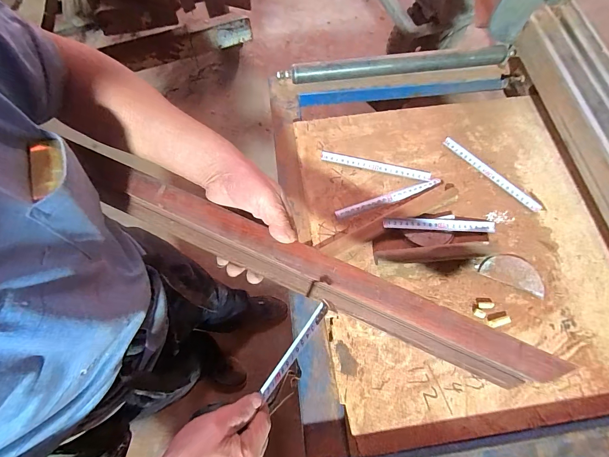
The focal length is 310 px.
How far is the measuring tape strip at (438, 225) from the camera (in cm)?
51.7
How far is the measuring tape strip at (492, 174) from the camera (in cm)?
56.1
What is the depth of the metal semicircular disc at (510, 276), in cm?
49.2
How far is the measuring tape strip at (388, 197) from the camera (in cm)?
54.1
